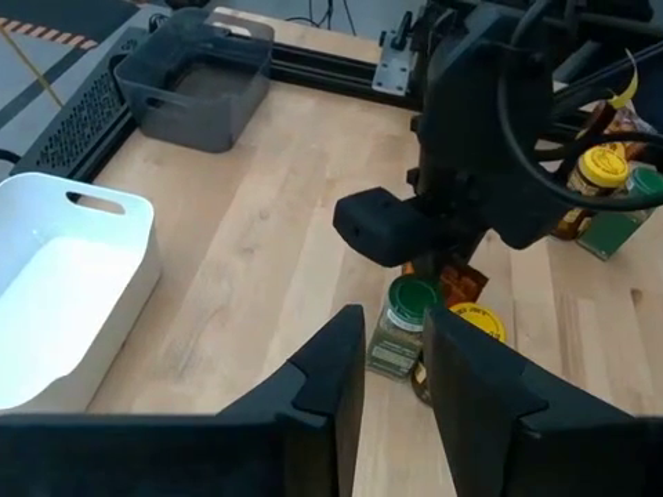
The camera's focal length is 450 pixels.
Work out the vector from the gripper's fingertips to the green-lidded jar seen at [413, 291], giving x, y, z in centimetres along the camera axes x right, y down, z forward. (3.7, 1.1, 23.3)
